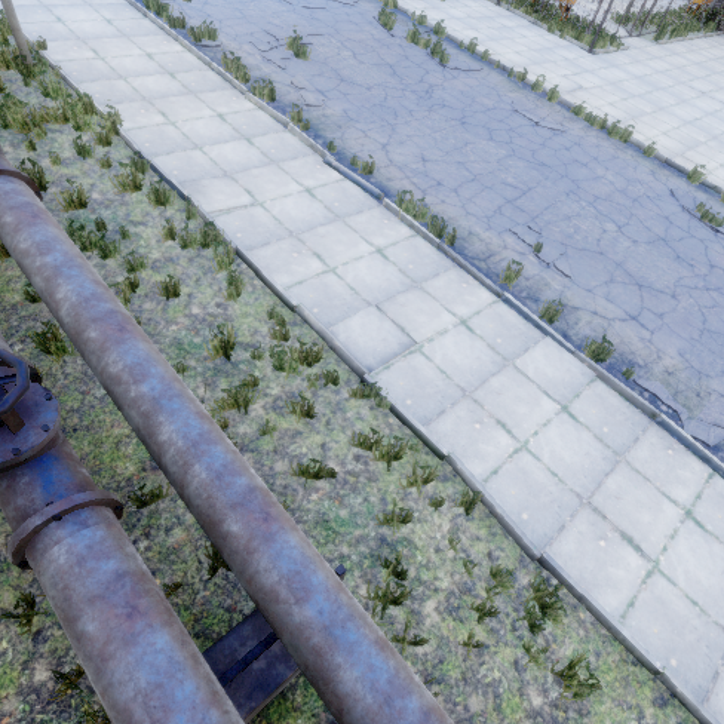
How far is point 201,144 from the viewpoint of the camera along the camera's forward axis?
31.0ft

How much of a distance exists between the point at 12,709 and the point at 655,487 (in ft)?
22.7

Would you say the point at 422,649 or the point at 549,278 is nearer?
the point at 422,649

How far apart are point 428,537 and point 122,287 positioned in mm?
5231

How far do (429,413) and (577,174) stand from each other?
862cm

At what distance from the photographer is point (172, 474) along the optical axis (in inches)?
157

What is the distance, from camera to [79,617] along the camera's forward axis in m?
3.19

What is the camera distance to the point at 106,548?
3.47 metres

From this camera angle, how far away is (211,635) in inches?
168

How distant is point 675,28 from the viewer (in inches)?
882

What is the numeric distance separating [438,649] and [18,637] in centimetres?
361

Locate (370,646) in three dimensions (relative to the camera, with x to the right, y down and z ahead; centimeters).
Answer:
(6, 198, 324)

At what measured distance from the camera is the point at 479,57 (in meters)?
15.7

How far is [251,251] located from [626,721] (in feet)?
24.6

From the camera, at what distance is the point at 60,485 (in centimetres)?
369

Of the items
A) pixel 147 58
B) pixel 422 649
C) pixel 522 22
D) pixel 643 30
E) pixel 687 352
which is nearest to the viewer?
pixel 422 649

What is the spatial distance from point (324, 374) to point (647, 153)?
12.2 m

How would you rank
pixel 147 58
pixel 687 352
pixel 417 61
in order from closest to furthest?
pixel 687 352 → pixel 147 58 → pixel 417 61

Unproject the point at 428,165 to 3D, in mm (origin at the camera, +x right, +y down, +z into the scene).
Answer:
(1475, -4271, 10409)

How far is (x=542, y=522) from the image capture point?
536cm

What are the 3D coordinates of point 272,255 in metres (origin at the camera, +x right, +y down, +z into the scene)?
(-1.38, -1.66, 7.70)

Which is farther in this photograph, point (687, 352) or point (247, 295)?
point (687, 352)

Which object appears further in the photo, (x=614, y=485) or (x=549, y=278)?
(x=549, y=278)
